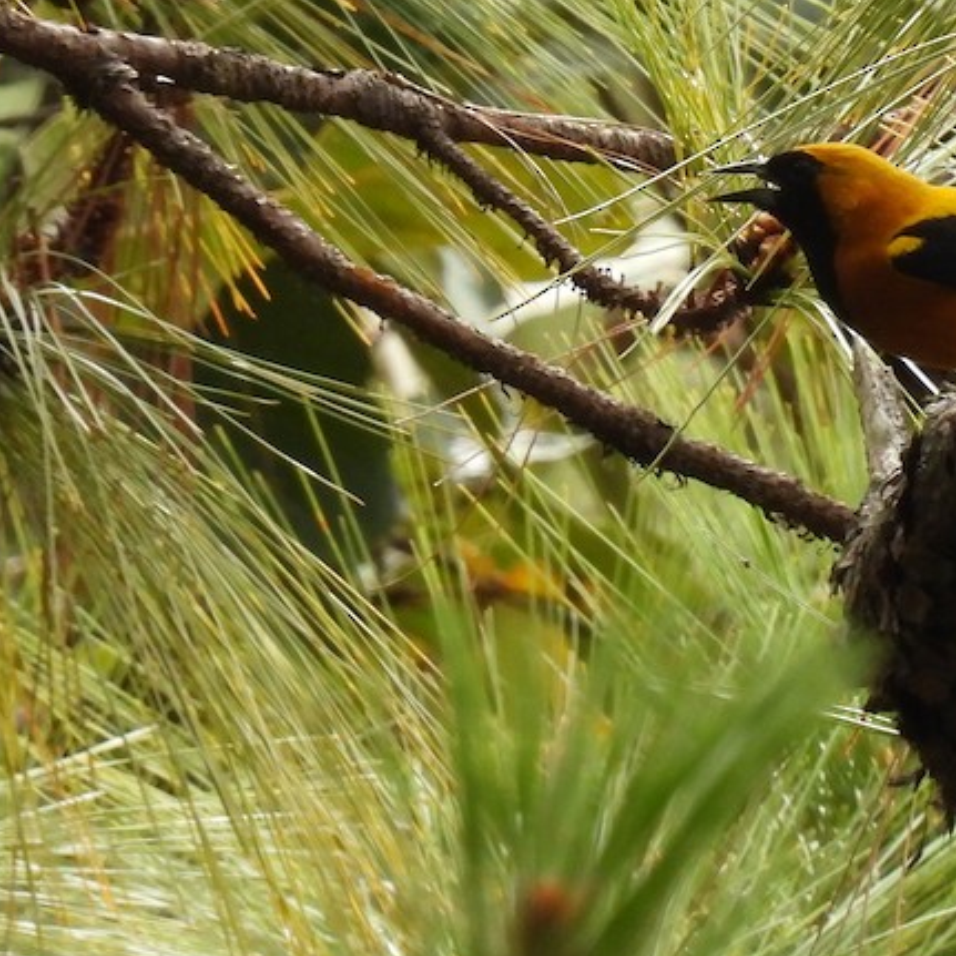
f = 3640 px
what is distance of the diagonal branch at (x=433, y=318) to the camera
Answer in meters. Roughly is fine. 1.13 m
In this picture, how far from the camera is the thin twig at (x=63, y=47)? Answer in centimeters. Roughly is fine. 111 cm
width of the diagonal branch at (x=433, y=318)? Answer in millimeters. 13 mm
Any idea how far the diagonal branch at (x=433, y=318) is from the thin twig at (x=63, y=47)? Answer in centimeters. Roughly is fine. 14 cm
